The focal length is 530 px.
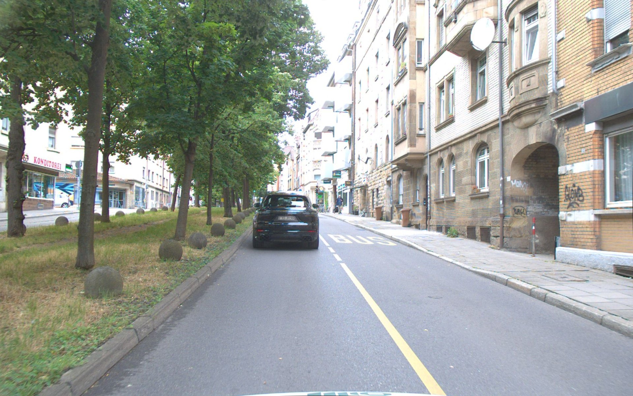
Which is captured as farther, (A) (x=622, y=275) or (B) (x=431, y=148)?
(B) (x=431, y=148)

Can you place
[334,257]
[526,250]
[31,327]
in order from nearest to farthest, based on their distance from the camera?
[31,327] → [334,257] → [526,250]

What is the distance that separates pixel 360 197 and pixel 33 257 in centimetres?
3771

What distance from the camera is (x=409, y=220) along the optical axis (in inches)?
1112

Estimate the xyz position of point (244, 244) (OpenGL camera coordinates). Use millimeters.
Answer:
(-2470, -1507, -17063)

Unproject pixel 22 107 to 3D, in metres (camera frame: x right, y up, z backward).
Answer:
(-4.34, 1.20, -7.73)

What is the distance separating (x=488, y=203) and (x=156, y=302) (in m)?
14.0

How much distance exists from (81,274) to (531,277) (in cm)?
805

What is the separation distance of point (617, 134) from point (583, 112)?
3.54ft

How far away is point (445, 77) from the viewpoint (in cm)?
2305

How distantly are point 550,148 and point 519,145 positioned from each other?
1.25 m

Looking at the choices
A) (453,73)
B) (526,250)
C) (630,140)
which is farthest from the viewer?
(453,73)

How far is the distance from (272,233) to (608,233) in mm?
8217

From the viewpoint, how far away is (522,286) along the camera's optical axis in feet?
32.2

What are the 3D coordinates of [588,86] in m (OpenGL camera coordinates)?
(6.12, 2.36, -12.22)

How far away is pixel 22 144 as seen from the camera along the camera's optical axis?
625 inches

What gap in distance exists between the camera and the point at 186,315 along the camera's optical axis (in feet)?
22.6

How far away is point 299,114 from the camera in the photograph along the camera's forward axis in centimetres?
3237

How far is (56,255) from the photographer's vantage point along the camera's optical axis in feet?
36.4

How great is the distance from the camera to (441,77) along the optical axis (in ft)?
77.6

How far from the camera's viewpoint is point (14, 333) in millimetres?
5078

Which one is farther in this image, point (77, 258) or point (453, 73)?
point (453, 73)

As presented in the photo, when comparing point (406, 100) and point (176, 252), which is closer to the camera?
point (176, 252)
